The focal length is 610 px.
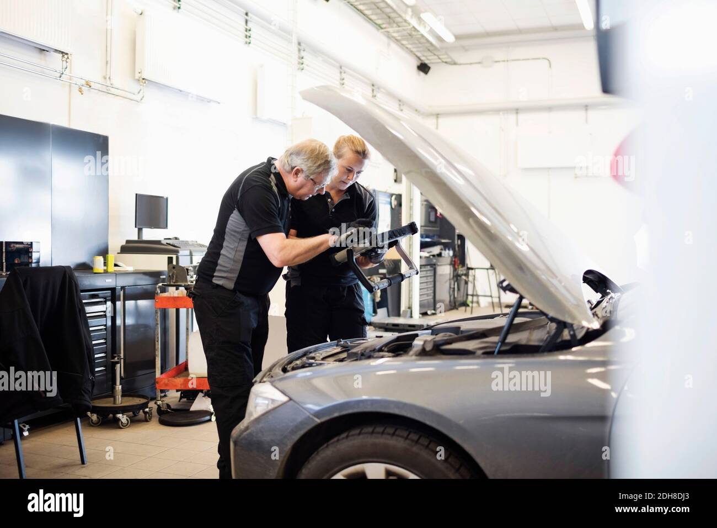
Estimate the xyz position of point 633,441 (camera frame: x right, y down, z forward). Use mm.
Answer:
(601, 387, 1330)

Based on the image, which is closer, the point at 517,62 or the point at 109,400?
the point at 109,400

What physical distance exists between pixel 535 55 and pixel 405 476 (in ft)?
37.5

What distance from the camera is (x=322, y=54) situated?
8383 millimetres

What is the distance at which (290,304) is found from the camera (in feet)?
8.87

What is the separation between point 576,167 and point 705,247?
1051cm

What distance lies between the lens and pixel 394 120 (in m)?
1.65

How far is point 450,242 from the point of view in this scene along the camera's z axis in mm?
10797

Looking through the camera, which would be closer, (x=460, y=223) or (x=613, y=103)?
(x=460, y=223)

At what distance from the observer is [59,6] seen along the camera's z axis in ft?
14.7

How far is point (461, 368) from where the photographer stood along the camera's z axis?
1440mm

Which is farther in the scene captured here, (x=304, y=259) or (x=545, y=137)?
(x=545, y=137)

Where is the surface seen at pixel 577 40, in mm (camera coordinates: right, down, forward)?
(4053, -4145, 11273)

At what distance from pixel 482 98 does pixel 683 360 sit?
11293 mm

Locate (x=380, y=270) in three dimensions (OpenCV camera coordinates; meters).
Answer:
(0.31, 0.09, 8.53)

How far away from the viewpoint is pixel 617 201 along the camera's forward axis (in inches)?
432

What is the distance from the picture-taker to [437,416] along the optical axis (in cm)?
140

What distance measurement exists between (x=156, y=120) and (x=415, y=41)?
20.8ft

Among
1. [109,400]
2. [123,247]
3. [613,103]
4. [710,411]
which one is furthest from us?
[613,103]

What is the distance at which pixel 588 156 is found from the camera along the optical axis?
11039 mm

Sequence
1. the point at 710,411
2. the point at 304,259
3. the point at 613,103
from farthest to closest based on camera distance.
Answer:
the point at 613,103, the point at 304,259, the point at 710,411

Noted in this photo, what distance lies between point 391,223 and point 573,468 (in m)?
8.52

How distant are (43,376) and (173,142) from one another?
11.6 ft
